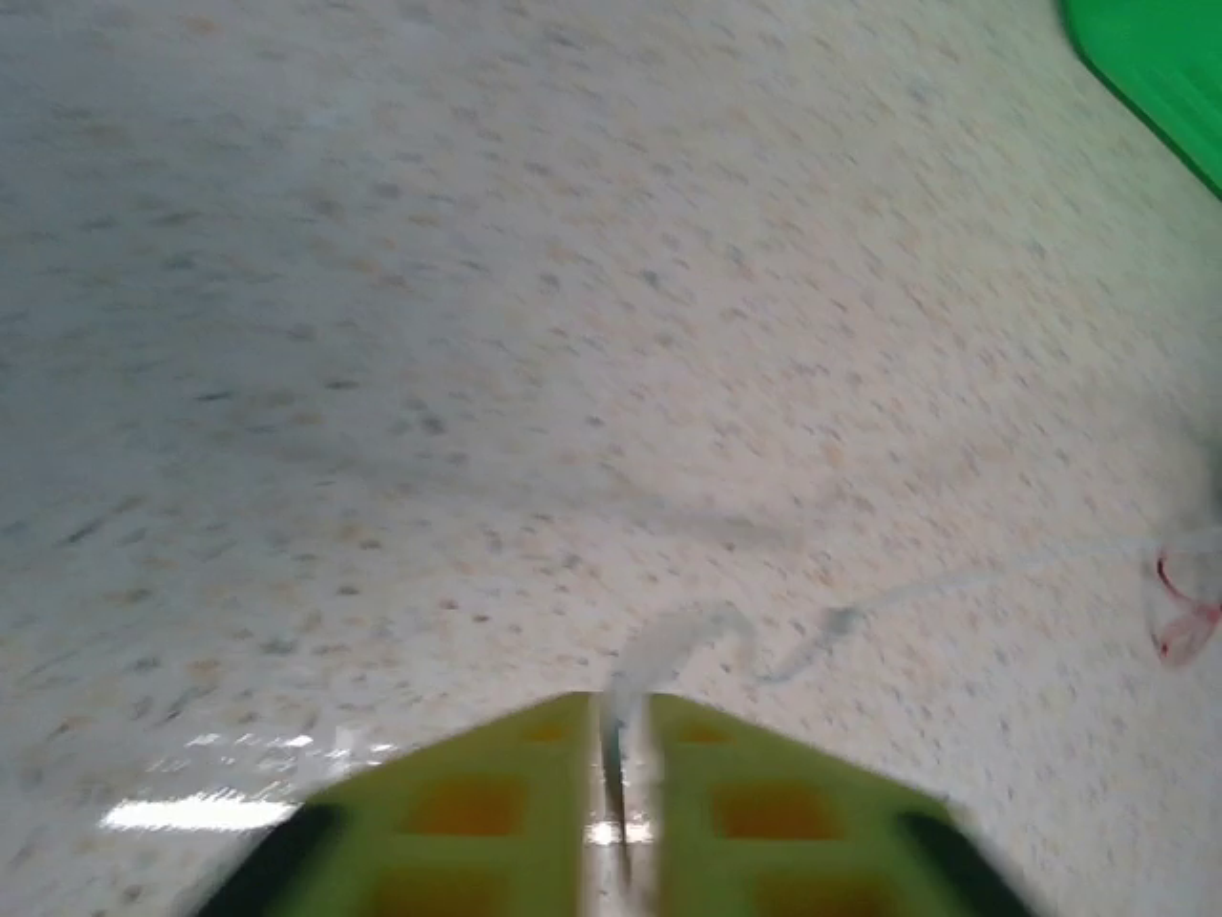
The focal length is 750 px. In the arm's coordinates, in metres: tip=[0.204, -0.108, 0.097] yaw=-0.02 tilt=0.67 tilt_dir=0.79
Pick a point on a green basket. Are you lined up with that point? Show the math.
Green basket: pixel (1156, 48)
Going straight down, the gripper lands at: (443, 605)
Error right in the picture ≈ 0.224 m
Error up in the picture ≈ 0.166 m
Picture right, in the arm's axes = (cos(yaw), sin(yaw)) = (cos(-0.02), sin(-0.02)) = (1.000, -0.020)
Picture up, in the arm's axes = (-sin(yaw), cos(yaw)) = (0.020, 1.000)
Move = error right * picture right + error up * picture up = 0.224 * (1.000, -0.020) + 0.166 * (0.020, 1.000) = (0.227, 0.162) m
Target = tip + move = (0.204, -0.108) + (0.227, 0.162) = (0.431, 0.054) m
Length of the move = sqrt(0.227^2 + 0.162^2) = 0.279 m
Lined up (within 0.02 m)? 0.279 >= 0.02, so no
